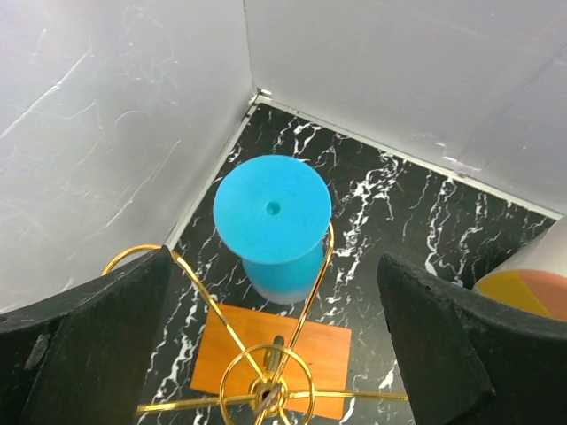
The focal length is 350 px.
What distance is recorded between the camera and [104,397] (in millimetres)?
94

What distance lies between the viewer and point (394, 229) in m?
0.573

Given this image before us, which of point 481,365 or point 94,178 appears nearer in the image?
point 481,365

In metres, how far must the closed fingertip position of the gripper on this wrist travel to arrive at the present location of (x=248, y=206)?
0.081

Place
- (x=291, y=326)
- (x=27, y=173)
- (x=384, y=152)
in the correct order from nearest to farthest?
(x=27, y=173)
(x=291, y=326)
(x=384, y=152)

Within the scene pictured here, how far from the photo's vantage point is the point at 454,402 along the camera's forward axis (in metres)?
0.084

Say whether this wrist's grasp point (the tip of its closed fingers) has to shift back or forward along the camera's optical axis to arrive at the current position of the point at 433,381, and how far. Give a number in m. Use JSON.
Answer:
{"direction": "back", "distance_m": 0.053}

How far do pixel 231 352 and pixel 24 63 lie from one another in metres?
0.407

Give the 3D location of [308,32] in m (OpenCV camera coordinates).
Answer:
(0.047, -0.272, 0.514)

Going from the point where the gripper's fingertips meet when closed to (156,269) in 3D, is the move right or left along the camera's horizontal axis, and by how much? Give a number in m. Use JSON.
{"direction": "left", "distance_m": 0.044}

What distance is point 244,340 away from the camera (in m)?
0.497

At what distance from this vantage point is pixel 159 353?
0.510 m

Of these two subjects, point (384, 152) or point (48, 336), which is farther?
point (384, 152)

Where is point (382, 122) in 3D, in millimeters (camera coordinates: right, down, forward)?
(184, -162, 606)

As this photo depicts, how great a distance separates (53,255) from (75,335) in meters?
0.342

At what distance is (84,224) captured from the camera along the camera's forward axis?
0.389 metres

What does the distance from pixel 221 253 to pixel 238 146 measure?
0.655 feet

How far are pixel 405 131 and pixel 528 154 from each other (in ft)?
0.613

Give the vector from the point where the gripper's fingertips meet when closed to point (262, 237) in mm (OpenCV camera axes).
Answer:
(-7, -5, 66)

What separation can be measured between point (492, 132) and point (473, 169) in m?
0.094

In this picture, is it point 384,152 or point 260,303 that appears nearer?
point 260,303

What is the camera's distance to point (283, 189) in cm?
22.8

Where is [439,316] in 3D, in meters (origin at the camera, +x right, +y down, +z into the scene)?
(0.044, 0.027, 0.093)

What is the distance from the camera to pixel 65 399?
0.077m

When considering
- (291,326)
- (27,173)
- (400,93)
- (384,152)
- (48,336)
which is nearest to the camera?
(48,336)

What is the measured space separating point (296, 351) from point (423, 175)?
0.367m

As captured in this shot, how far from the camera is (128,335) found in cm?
10.9
